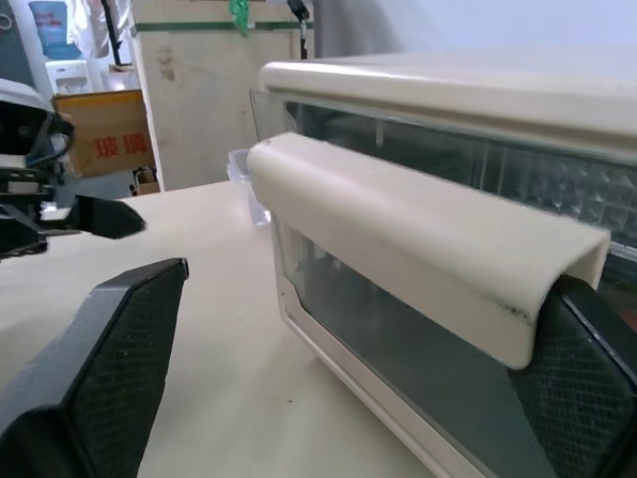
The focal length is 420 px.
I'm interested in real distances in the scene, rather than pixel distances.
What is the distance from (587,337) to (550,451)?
22 mm

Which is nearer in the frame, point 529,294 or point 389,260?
point 529,294

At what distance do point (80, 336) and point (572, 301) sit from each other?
8.0 cm

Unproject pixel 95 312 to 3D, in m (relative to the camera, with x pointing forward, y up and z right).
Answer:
(0.069, -0.012, -0.037)

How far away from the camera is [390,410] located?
0.211 metres

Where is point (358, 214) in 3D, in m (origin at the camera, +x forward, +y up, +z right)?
(0.119, 0.007, 0.011)

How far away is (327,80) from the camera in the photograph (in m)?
0.188

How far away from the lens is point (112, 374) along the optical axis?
64 millimetres

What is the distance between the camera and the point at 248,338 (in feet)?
1.081

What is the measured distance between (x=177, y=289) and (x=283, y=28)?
966 millimetres

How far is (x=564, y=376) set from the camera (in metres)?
0.070

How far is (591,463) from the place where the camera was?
6.4cm

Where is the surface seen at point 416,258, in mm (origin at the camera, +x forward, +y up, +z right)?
(101, -5, 23)

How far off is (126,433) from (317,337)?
197mm

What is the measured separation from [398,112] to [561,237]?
8.9 cm

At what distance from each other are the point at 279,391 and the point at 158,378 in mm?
213

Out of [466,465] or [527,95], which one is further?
[466,465]

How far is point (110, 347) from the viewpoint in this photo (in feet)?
0.210

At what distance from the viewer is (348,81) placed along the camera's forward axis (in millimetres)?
174

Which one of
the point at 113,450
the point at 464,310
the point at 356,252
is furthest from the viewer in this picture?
the point at 356,252

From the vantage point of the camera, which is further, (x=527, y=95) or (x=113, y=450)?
(x=527, y=95)

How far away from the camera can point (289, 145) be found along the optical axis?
0.167 m

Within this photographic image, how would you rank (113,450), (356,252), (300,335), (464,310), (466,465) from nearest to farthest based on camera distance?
(113,450) → (464,310) → (356,252) → (466,465) → (300,335)
